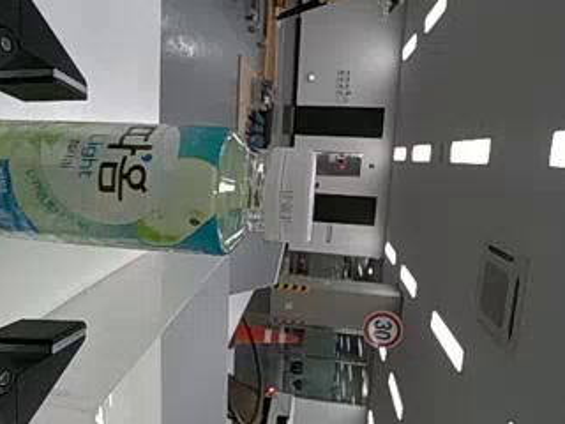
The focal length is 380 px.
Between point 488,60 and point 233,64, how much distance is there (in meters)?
2.99

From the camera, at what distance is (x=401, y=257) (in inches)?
340.02

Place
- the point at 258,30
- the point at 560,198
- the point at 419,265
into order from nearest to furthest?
the point at 560,198 < the point at 258,30 < the point at 419,265

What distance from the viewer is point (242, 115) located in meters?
4.56

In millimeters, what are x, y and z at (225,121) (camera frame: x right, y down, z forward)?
(-614, -962, 4003)

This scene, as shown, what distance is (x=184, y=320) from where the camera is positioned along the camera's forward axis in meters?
0.44

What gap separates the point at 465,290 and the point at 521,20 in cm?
296.4

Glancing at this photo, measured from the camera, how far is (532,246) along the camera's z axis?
3.30m

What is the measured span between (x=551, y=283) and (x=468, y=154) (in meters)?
2.37

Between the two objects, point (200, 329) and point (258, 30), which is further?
point (258, 30)

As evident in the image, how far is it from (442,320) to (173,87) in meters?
4.69

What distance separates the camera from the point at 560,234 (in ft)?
9.63

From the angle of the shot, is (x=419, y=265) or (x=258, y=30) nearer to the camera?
(x=258, y=30)

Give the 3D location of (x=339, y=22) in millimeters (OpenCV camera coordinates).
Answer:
(1561, -5257, 10611)

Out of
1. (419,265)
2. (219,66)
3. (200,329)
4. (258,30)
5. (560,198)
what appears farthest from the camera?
(419,265)

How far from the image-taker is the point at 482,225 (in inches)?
172.50

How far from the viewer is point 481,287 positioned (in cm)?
422.9

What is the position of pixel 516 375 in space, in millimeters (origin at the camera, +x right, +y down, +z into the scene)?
(1997, 1403, 3388)

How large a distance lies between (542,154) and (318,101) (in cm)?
818.3

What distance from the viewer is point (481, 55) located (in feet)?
15.89

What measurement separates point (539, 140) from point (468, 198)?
1.57 meters

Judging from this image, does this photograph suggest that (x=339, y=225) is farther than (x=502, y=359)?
Yes

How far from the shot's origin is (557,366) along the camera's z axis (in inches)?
112.23
